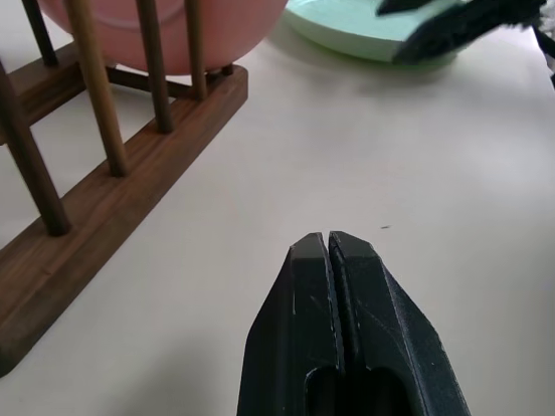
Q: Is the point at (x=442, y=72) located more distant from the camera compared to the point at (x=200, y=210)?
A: Yes.
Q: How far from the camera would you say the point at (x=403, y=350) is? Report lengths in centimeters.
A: 6.0 cm.
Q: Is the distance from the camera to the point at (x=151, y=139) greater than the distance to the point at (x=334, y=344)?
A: Yes.
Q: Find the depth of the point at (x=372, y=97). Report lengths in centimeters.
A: 28.5 cm.
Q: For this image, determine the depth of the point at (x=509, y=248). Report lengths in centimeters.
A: 18.9 cm.
